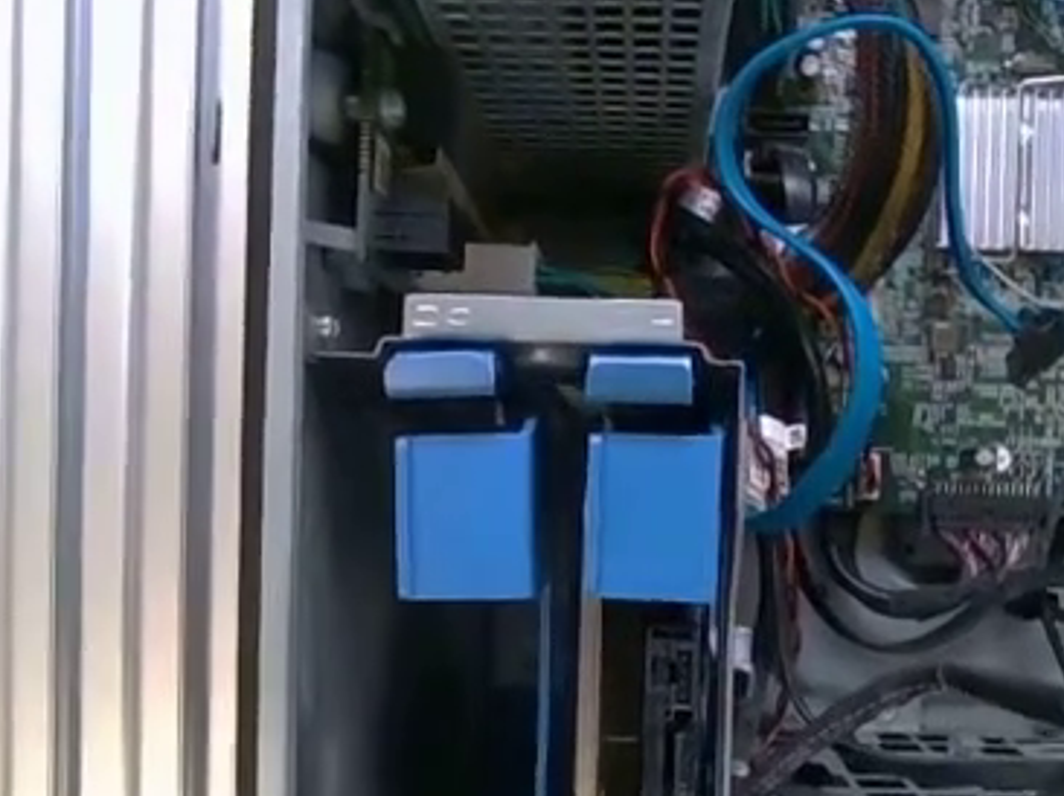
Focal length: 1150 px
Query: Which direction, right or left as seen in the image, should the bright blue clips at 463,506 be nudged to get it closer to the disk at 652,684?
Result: Right
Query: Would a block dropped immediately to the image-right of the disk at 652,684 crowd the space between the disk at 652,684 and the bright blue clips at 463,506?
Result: No
